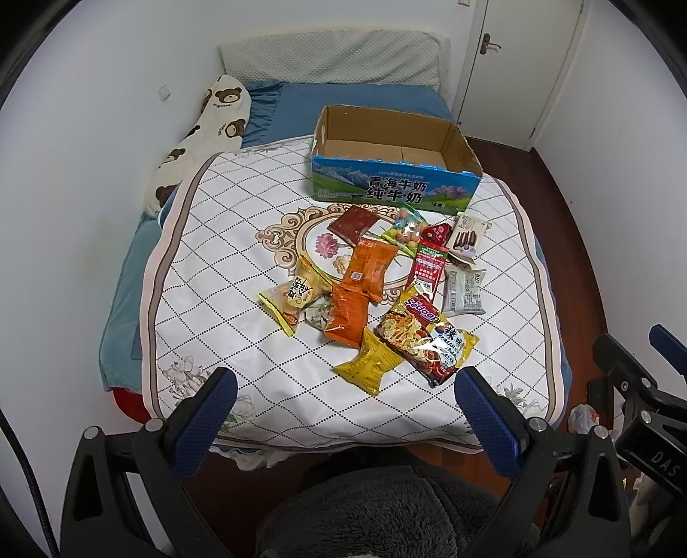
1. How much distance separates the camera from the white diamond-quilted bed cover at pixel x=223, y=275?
about 14.7 inches
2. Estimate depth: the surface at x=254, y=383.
about 12.8 inches
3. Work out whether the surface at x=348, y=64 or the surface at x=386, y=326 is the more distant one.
the surface at x=348, y=64
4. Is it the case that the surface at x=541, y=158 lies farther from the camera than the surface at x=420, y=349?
yes
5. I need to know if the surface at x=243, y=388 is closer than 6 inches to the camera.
no
